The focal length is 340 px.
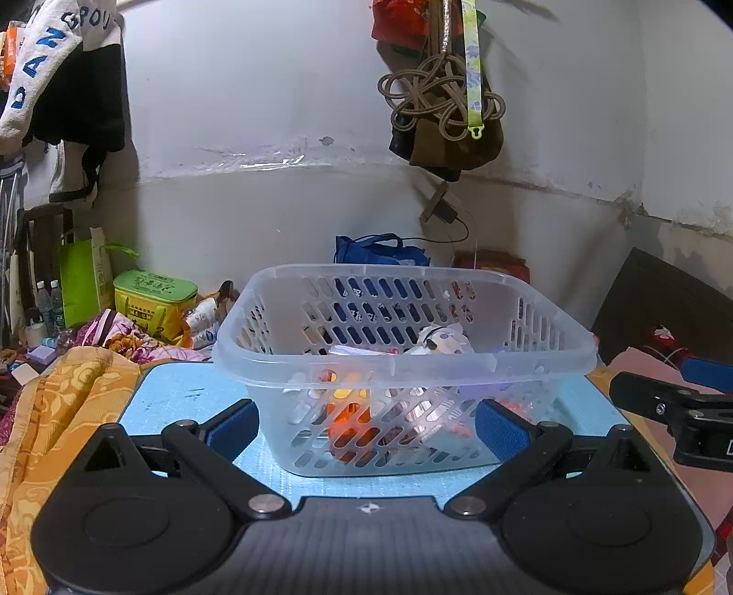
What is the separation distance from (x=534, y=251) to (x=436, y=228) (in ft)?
1.198

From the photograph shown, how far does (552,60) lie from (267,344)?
120.9 cm

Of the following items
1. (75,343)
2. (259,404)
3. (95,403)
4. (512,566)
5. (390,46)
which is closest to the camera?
(512,566)

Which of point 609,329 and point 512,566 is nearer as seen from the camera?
point 512,566

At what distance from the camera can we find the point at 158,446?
8.3cm

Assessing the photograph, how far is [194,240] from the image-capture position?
0.947 metres

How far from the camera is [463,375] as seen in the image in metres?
0.196

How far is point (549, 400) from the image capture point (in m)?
0.240

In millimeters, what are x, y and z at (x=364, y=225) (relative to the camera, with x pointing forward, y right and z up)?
(976, -1, 292)

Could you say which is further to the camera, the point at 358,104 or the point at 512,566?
the point at 358,104

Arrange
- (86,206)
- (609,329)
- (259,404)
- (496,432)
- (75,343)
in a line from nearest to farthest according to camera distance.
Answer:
(496,432) < (259,404) < (75,343) < (86,206) < (609,329)

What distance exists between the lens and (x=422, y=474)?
0.880ft

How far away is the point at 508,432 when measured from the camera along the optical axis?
4.23 inches

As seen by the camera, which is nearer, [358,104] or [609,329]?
[358,104]

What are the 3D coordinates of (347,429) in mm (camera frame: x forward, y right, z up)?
(228, -12, -72)

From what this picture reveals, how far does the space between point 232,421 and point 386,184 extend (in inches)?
36.75

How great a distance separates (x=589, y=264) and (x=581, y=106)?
1.917 feet

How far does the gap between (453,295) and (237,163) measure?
80.8cm

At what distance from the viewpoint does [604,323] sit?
3.520 feet

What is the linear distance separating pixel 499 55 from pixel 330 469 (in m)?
1.150

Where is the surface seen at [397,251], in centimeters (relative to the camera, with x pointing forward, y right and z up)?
(98.3, 9.5, 21.3)

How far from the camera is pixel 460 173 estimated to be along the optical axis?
84.0cm

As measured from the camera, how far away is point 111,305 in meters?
0.858
